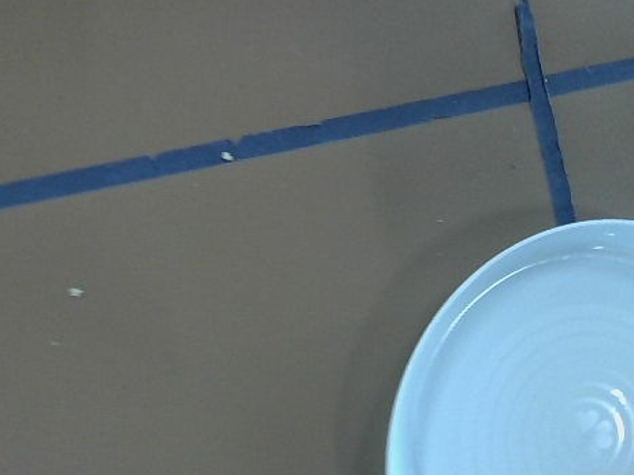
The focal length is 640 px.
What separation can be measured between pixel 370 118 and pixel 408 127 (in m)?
0.017

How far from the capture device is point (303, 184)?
263mm

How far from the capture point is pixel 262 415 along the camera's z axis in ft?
0.849

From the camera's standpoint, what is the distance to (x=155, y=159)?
256 millimetres

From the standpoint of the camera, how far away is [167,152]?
257 millimetres

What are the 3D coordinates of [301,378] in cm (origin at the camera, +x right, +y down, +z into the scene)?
(-0.6, 5.8, 26.1)

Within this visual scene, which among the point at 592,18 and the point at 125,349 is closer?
the point at 125,349

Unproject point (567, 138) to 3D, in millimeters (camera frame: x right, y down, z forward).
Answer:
(111, -44, 278)

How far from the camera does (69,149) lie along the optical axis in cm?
25.2

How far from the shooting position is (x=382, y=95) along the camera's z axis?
0.269 meters

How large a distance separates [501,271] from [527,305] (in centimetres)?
1.9

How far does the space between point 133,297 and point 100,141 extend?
63 mm

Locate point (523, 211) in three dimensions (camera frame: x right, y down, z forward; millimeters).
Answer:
(90, -11, 275)

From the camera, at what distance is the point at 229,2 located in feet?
0.859

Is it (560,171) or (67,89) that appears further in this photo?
(560,171)

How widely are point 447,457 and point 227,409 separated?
92 millimetres

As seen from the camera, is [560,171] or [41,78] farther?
[560,171]

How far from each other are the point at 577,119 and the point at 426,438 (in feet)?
0.503

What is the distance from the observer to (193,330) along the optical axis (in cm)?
25.6

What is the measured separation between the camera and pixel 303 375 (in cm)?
26.1

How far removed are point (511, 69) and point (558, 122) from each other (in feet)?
0.103
